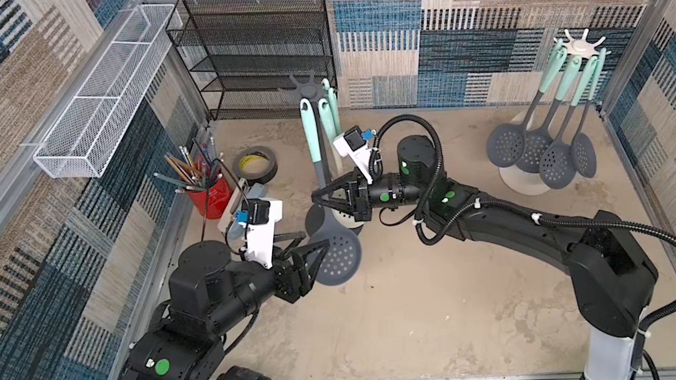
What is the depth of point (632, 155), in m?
1.148
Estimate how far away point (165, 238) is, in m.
1.036
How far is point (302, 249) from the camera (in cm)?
59.2
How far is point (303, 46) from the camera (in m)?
1.100
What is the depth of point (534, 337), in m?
0.833
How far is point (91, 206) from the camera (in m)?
0.796
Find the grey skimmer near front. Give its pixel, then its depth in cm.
(583, 153), 95.5 cm
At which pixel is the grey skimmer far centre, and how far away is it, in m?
(505, 142), 0.973 m
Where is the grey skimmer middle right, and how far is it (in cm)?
(535, 140), 95.7 cm
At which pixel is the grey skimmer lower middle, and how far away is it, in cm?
(558, 163), 93.5 cm
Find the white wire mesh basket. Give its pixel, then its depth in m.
(85, 139), 0.719 m
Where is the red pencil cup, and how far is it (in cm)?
(196, 172), 96.8 cm
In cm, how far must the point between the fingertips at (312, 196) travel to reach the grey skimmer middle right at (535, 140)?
53.2
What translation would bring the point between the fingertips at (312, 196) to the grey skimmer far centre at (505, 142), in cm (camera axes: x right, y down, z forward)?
40.2, -9.7, 25.2
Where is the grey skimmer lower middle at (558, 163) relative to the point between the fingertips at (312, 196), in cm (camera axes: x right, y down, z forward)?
50.8, -5.1, 21.4
